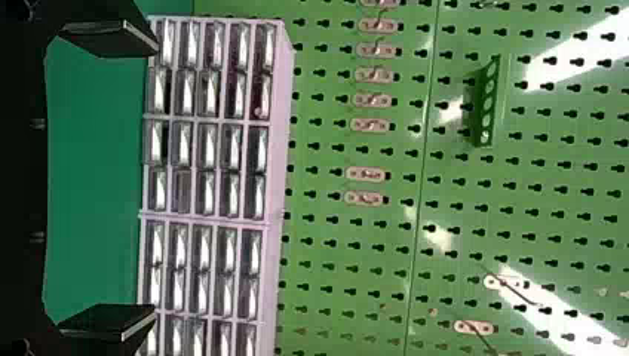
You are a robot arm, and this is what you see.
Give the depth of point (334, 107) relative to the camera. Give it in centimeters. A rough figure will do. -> 76 centimeters
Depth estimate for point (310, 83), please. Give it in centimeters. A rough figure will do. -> 76 centimeters
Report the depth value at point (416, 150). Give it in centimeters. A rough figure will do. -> 75 centimeters
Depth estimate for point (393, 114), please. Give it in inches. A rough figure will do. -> 29 inches
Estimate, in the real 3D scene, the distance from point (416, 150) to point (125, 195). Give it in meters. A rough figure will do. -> 0.61 meters
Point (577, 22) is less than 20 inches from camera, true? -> no
